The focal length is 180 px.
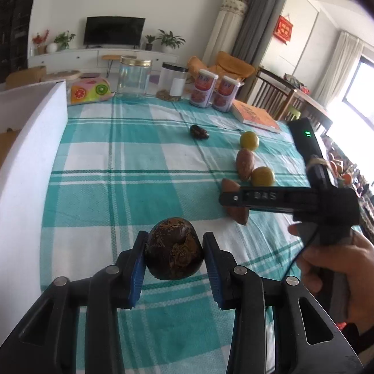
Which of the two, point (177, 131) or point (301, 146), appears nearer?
point (301, 146)

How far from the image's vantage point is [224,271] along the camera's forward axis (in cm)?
7.6

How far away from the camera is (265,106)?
2.122 meters

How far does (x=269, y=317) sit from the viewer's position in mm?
160

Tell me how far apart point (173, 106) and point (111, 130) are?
0.732 ft

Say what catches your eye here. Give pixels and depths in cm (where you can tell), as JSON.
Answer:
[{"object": "long white cabinet", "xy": [101, 57], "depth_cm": 171.3}, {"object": "teal plaid tablecloth", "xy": [124, 161], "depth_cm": 28.2}, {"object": "television", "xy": [114, 30]}]

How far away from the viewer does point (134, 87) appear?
426 millimetres

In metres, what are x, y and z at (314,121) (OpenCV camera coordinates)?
(2.357, -1.204, 2.461)

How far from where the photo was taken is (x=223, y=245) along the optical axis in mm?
233

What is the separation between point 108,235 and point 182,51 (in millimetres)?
2959

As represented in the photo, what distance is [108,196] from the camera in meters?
0.229

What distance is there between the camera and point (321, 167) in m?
0.128

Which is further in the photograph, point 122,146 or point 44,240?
point 122,146

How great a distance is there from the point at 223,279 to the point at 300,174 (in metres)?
0.511

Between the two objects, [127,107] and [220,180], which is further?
[127,107]

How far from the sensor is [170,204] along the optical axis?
0.830 feet

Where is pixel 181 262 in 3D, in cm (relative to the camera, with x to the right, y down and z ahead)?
(-0.3, 4.3, 9.5)

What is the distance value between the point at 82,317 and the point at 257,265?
0.763ft
